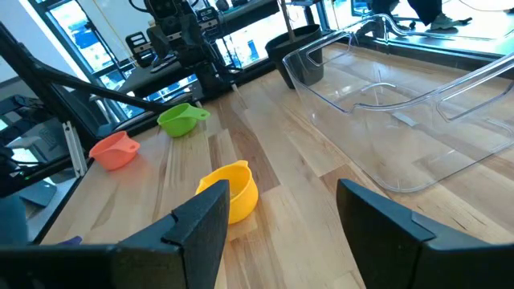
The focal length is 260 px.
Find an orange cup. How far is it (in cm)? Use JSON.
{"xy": [115, 151], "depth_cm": 55.1}
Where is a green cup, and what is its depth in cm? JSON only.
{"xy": [177, 120], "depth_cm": 55.0}
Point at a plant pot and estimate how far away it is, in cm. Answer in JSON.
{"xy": [281, 47], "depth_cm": 49.9}
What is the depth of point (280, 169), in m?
0.355
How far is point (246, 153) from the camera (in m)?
0.422
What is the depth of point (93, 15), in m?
2.809
